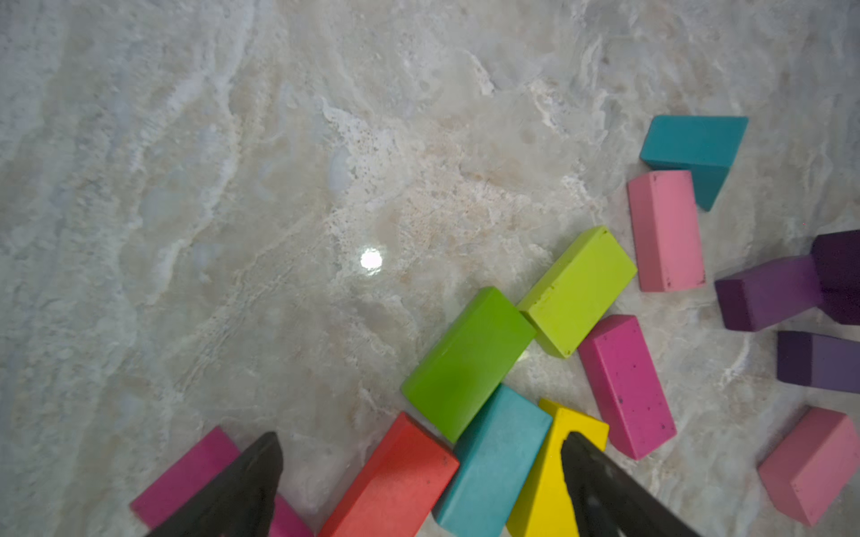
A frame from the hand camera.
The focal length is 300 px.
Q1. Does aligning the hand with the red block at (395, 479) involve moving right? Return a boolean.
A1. False

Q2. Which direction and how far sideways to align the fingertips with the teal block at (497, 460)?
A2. 33 millimeters to the right

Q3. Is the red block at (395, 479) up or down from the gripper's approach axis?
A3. Down

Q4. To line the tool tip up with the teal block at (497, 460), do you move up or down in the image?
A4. Down

